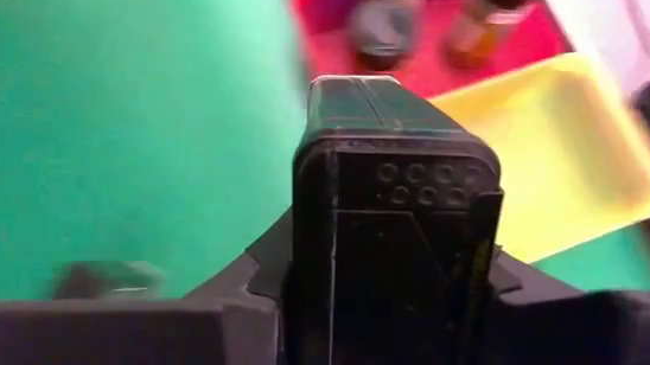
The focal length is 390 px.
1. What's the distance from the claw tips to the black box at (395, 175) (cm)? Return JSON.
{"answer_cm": 5.1}
